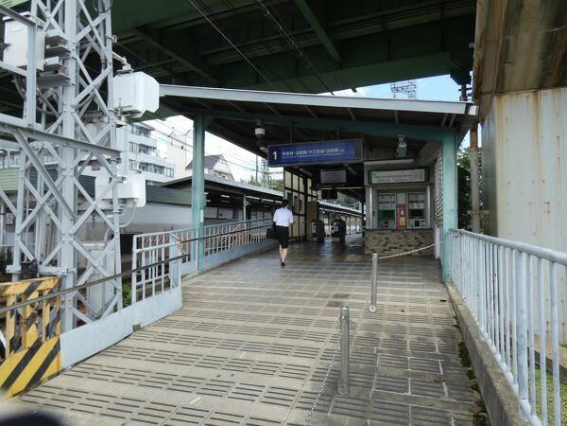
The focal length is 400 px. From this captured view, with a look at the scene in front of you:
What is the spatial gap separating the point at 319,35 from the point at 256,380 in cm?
752

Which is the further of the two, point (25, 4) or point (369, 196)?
point (369, 196)

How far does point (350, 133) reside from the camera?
12.1 metres

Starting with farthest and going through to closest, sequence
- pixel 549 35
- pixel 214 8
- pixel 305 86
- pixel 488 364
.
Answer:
pixel 305 86 → pixel 214 8 → pixel 549 35 → pixel 488 364

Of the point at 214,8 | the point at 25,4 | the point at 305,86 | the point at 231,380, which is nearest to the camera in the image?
the point at 231,380

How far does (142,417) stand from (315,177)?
15.5 m

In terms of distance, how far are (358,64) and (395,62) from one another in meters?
0.91

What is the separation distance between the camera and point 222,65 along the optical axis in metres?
11.8

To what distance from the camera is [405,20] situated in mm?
8796

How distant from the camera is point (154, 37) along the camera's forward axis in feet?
30.3

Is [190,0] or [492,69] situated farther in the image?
[190,0]

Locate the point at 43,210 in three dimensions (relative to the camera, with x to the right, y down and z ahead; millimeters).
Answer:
(-2980, -30, 5030)

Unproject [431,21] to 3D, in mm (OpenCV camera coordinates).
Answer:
(3390, -4386, 9046)

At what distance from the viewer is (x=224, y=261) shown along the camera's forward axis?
10.7 m

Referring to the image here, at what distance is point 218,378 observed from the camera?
12.2 ft

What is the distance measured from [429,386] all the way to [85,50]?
6.04 metres

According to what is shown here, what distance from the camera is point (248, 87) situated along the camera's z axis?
11.9m

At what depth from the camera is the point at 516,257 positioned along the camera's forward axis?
2471 millimetres

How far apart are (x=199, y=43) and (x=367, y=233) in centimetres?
723

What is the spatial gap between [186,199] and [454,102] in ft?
40.5

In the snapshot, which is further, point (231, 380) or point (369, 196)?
point (369, 196)

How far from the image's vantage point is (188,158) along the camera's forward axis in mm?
65578

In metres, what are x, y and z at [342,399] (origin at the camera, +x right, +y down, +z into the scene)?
(0.49, 1.53, 3.28)
